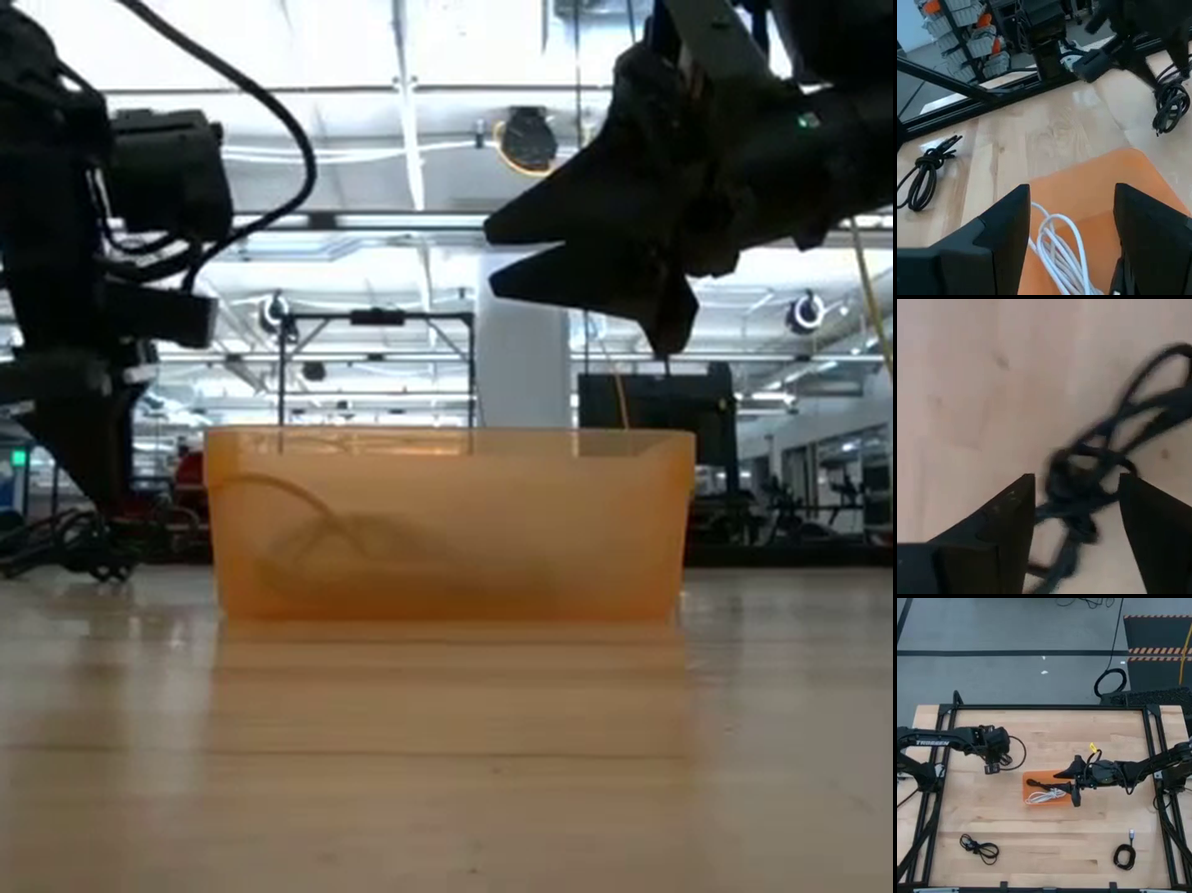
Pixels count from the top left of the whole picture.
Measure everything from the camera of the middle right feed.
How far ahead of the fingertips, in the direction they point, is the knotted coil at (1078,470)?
About 28 millimeters
